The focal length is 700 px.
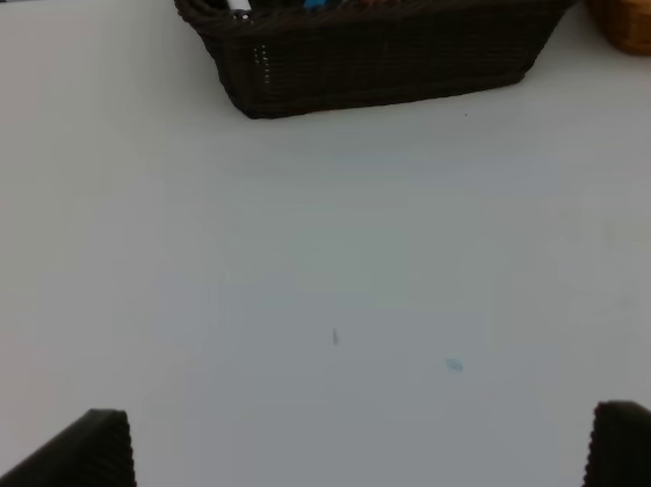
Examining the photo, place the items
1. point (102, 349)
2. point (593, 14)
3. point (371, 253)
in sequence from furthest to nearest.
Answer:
point (593, 14), point (371, 253), point (102, 349)

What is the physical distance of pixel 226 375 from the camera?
0.44m

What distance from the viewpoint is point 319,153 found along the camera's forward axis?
0.57 meters

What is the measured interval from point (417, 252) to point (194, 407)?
19.1 centimetres

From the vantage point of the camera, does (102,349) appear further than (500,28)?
No

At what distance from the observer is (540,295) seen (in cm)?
48.5

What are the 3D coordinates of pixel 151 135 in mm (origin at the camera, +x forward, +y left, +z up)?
(582, 142, 89)

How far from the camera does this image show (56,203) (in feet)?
1.74

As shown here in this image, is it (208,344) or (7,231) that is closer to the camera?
(208,344)

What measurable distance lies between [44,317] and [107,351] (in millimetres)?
52

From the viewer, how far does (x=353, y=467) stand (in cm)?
40.2

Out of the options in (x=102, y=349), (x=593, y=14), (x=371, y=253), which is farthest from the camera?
(x=593, y=14)

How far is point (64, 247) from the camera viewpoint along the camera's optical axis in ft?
1.65

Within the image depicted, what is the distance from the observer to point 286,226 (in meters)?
0.52

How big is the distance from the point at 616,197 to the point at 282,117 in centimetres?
27.6

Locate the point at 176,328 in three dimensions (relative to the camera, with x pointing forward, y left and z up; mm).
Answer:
(460, 97, -55)

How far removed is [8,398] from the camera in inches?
16.74

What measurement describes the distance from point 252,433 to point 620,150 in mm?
383

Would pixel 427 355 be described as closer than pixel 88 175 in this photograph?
Yes

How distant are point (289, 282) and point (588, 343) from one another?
0.20 metres

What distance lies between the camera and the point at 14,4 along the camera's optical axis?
0.70 meters

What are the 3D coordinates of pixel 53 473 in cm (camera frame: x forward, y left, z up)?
(8.8, 3.3, -2.8)

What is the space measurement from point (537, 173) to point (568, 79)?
0.438ft
